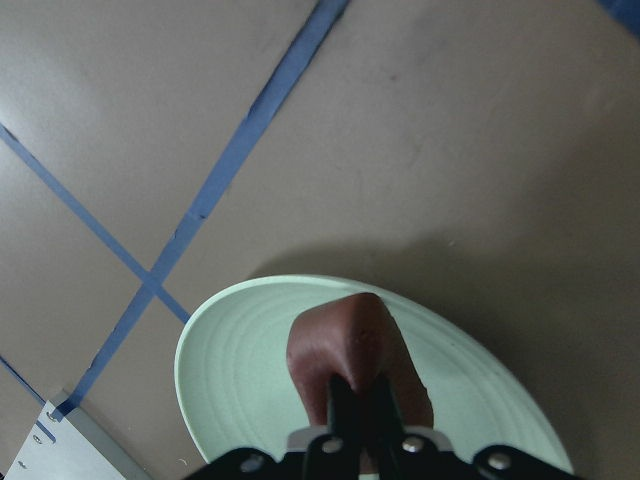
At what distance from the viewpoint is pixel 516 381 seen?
0.18m

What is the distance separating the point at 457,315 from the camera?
0.616 ft

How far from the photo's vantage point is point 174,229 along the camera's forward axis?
23.9cm

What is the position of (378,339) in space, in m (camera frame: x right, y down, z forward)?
(0.017, 0.032, 0.148)

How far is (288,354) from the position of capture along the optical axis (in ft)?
0.52

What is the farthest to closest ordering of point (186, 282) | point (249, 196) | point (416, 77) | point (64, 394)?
point (64, 394)
point (186, 282)
point (249, 196)
point (416, 77)

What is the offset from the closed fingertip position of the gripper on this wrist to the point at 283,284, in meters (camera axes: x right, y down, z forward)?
(-0.030, -0.039, 0.042)

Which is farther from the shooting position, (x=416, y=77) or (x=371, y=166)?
(x=371, y=166)

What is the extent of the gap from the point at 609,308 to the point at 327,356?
0.10 m

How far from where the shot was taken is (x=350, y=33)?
15.9 centimetres

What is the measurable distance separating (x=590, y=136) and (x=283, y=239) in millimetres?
126

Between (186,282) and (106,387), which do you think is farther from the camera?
(106,387)

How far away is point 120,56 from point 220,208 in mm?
80

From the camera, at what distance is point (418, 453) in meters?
0.11

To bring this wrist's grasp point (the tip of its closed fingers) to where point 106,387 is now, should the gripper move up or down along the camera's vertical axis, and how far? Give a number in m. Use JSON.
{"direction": "down", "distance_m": 0.052}

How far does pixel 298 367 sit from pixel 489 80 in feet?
0.36

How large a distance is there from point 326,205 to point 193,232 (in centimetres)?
7.9

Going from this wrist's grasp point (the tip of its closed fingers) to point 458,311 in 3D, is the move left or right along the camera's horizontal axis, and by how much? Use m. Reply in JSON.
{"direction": "right", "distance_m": 0.042}

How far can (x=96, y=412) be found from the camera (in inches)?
14.51

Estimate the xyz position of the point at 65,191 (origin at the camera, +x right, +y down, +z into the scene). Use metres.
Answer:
(-0.148, -0.027, 0.265)

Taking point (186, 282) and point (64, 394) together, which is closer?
point (186, 282)

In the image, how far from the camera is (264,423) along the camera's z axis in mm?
268

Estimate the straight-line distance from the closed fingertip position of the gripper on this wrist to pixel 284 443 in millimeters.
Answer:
129

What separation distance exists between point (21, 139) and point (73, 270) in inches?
3.35

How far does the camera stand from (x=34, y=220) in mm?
291

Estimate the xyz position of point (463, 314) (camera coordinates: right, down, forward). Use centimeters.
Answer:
(5.6, 3.0, 18.6)

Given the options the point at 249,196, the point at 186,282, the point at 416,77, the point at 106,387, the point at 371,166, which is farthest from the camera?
the point at 106,387
